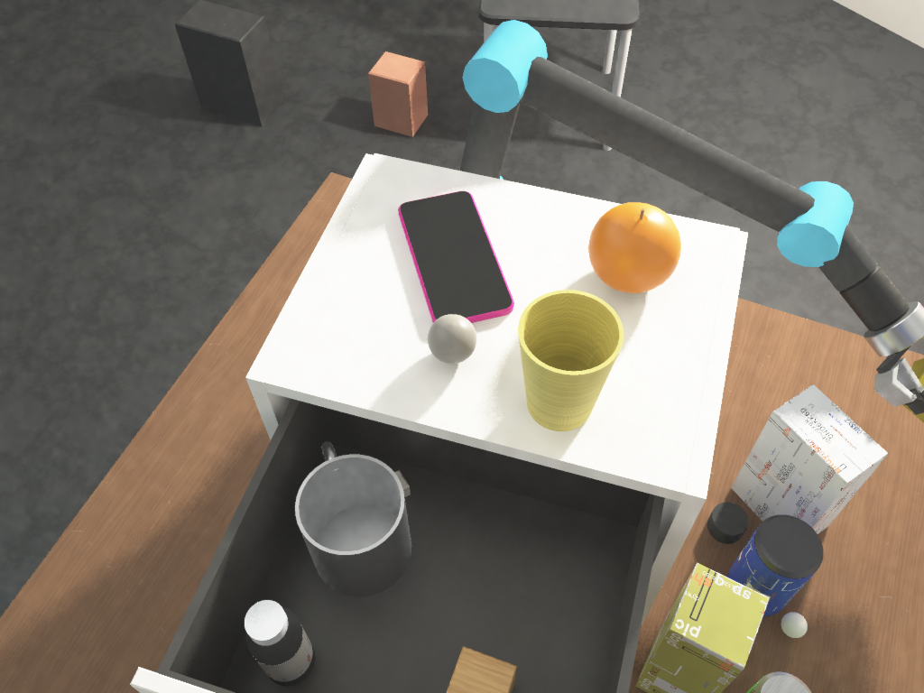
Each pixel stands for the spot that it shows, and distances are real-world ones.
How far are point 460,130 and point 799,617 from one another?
213.7cm

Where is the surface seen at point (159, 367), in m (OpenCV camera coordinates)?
(-0.791, 0.055, 2.246)

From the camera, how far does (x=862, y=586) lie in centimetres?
94.1

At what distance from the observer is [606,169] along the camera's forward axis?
265.3cm

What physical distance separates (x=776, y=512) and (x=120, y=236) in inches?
83.63

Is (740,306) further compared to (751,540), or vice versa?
(740,306)

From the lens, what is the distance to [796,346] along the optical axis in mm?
1125

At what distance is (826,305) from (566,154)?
2.942 feet

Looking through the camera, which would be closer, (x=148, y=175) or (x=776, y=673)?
(x=776, y=673)

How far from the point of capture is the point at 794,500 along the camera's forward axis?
90.9cm

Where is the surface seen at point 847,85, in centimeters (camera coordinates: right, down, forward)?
(128.6, -87.1, 286.9)

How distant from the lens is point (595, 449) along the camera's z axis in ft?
2.144

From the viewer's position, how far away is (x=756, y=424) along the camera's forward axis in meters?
1.059

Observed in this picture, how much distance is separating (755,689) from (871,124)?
2.474 m

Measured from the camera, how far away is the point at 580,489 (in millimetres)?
763

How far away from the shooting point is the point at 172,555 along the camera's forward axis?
971 mm

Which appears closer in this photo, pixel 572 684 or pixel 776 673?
pixel 572 684
